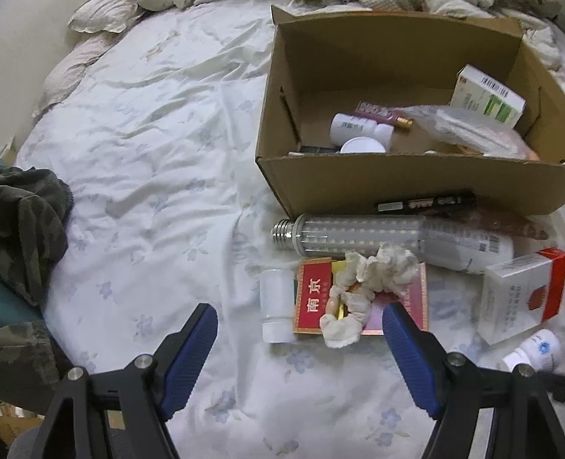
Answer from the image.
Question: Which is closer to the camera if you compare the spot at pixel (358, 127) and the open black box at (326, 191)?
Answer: not visible

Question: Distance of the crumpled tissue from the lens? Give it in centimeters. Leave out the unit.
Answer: 15.3

